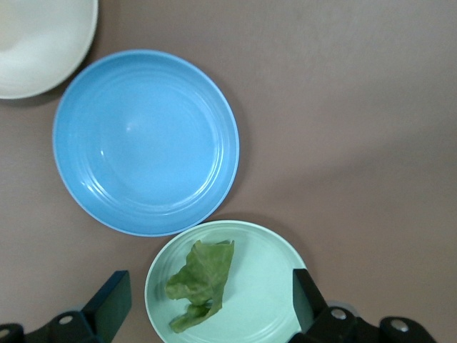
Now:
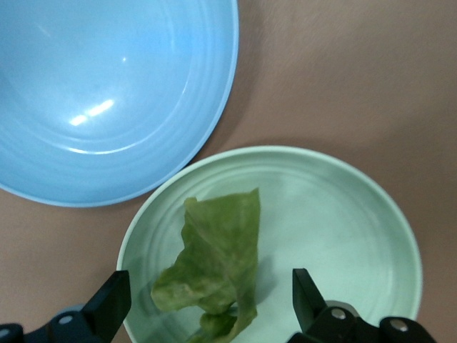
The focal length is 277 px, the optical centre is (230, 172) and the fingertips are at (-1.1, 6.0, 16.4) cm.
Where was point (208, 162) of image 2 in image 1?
[210, 224]
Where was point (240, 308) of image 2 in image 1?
[214, 303]
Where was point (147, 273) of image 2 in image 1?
[162, 275]
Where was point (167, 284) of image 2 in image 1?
[174, 284]
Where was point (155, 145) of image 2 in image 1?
[183, 206]
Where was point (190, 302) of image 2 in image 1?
[186, 296]
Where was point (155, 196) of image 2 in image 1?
[178, 237]
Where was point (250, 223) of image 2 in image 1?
[227, 259]
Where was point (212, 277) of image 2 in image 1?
[202, 283]
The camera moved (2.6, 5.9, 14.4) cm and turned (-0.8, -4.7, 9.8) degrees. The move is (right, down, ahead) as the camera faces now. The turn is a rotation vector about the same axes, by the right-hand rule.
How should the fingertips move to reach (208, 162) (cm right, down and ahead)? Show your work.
Match in image 1: (210, 224)
Lens distortion: small
Corrected for the turn = (210, 224) rotated by (0.8, 4.7, -9.8) degrees = (241, 221)
Parallax in y = 221 - 162 = 59 px
Pixels from centre = 221 - 172 = 49 px
Depth = (focal length * move down - pixels from centre * move ahead) / parallax = (277 * 5.9 - 49 * 14.4) / 59 = (1634.3 - 705.6) / 59 = 928.7 / 59 = 15.7 cm
Right of the camera = (x - centre x) * depth / focal length = (208 - 230) * 15.7 / 277 = -1.2 cm
Down from the camera = (y - centre y) * depth / focal length = (162 - 172) * 15.7 / 277 = -0.6 cm
From the fingertips = (right, down, depth) - fingertips = (-1.2, -0.6, 15.7) - (-1.1, 6.0, 16.4) = (-0.1, -6.6, -0.7) cm
Between the fingers? no
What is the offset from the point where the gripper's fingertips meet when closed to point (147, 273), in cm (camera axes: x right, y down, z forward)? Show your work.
Match in image 1: (162, 275)
Lens distortion: small
Corrected for the turn = (162, 275) rotated by (0.8, 4.7, -9.8) degrees = (204, 277)
Parallax in x = 204 - 147 = 57 px
Pixels from centre = 204 - 230 = -26 px
Depth = (focal length * move right - pixels from centre * move ahead) / parallax = (277 * 2.6 - (-26) * 14.4) / 57 = (720.2 - (-374.4)) / 57 = 1094.6 / 57 = 19.2 cm
Right of the camera = (x - centre x) * depth / focal length = (147 - 230) * 19.2 / 277 = -5.8 cm
Down from the camera = (y - centre y) * depth / focal length = (273 - 172) * 19.2 / 277 = 7.0 cm
From the fingertips = (right, down, depth) - fingertips = (-5.8, 7.0, 19.2) - (-1.1, 6.0, 16.4) = (-4.7, 1.0, 2.8) cm
Between the fingers? no
